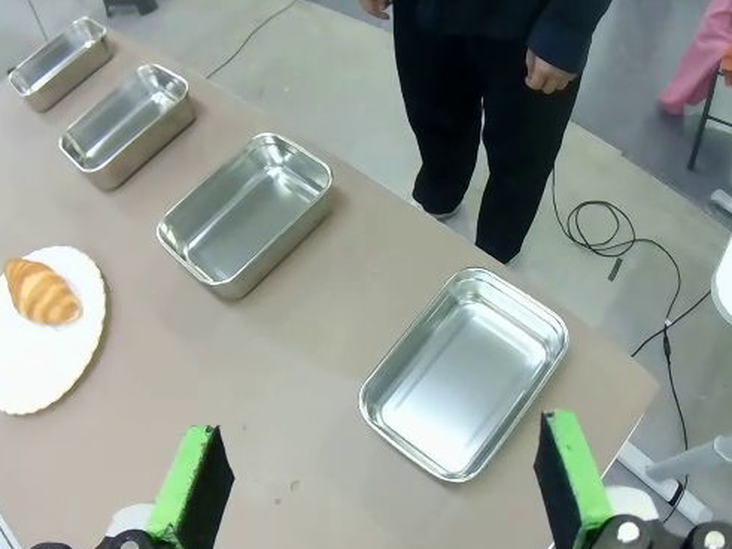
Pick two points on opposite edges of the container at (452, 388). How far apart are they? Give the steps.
Real size ≈ 18.4 cm
Edges: (404, 452), (522, 294)
Size in the image = √((522 − 404)² + (452 − 294)²) = 197 px
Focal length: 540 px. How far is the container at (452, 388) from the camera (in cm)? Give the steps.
Distance = focal length × real size / size in the image = 540 × 18.4 / 197 = 50.4 cm
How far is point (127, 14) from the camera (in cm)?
235.2
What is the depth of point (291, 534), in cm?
47.3
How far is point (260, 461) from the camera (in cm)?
50.3
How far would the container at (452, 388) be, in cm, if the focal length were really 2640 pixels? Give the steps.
Distance = focal length × real size / size in the image = 2640 × 18.4 / 197 = 246.6 cm
